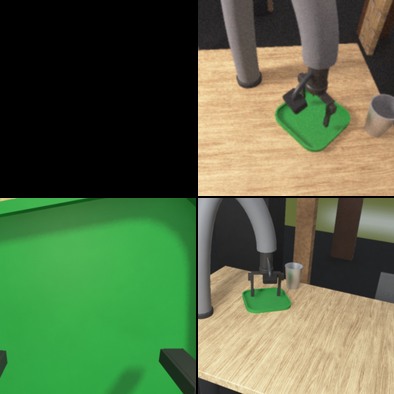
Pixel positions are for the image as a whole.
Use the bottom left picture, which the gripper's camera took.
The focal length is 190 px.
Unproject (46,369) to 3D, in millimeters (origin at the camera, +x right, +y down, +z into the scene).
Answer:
(-41, 57, 145)

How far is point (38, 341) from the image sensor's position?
137 millimetres

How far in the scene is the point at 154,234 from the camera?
127 mm

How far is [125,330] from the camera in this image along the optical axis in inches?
5.70

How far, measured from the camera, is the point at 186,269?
0.137 metres

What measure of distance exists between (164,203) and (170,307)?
0.223 ft

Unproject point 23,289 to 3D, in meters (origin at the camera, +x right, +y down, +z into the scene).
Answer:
(-0.050, -0.005, 0.124)

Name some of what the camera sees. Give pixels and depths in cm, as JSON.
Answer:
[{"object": "tray", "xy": [76, 290], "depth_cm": 13.0}]

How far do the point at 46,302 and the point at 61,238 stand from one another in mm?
43

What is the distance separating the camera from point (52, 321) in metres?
0.134

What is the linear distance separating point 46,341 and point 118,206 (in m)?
0.103

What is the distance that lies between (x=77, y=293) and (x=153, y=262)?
0.054 m

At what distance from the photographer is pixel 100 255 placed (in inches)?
4.95

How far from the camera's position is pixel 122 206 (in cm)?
11.9

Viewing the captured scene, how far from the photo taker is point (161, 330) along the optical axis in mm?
149
